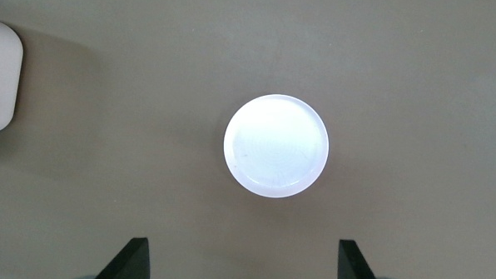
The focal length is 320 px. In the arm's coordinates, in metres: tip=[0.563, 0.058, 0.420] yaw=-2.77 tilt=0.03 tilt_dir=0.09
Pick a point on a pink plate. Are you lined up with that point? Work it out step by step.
Pink plate: pixel (275, 144)
Spot straight below the gripper: (266, 138)
Gap right in the picture ≈ 0.016 m
Gap up in the picture ≈ -0.012 m
Picture right, in the arm's axes = (cos(yaw), sin(yaw)) = (cos(-2.77), sin(-2.77)) = (-0.932, -0.363)
Picture up, in the arm's axes = (-sin(yaw), cos(yaw)) = (0.363, -0.932)
Move = gap right · picture right + gap up · picture up = 0.016 · (-0.932, -0.363) + (-0.012) · (0.363, -0.932) = (-0.019, 0.005) m
New position = tip + move = (0.563, 0.058) + (-0.019, 0.005) = (0.544, 0.063) m
Distance to move = √((-0.019)² + 0.005²) = 0.01965 m
Lined up (within 0.02 m)? 0.01965 < 0.02, so yes
